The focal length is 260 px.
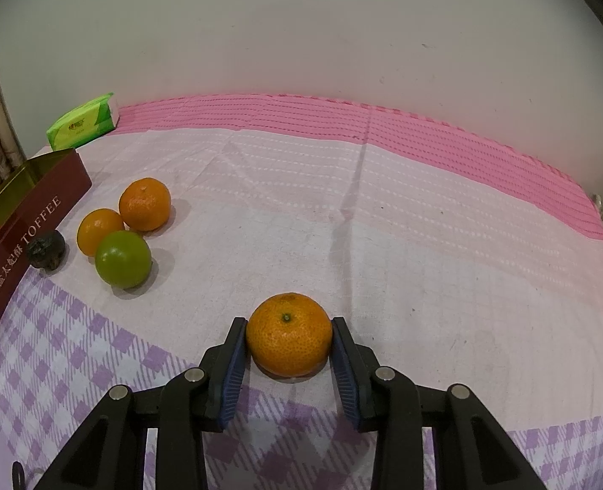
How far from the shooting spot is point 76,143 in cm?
30.1

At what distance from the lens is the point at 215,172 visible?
0.219m

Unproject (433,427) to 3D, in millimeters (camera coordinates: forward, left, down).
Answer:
(62, -45, 59)

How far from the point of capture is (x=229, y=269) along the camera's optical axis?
14.9 centimetres

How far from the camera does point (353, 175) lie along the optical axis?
217 mm

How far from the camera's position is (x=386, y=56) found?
11.47 inches

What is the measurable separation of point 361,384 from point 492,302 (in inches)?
4.87

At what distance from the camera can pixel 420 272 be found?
0.493 ft

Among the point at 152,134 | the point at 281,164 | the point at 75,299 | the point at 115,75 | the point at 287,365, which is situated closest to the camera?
the point at 287,365

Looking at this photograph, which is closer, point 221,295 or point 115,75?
point 221,295

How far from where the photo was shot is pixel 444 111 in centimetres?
32.1

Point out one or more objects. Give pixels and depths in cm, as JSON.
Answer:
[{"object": "checked cloth", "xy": [417, 225], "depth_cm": 17.8}, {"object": "orange", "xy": [288, 334], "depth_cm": 9.8}]

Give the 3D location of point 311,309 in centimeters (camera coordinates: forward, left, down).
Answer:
(10.8, -0.4, 2.7)

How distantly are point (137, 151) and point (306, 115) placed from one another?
0.219 metres

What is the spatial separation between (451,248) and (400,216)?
4.5cm

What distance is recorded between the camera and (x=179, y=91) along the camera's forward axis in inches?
15.57

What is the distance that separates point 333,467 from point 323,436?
16 millimetres

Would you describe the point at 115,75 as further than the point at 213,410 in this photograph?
Yes
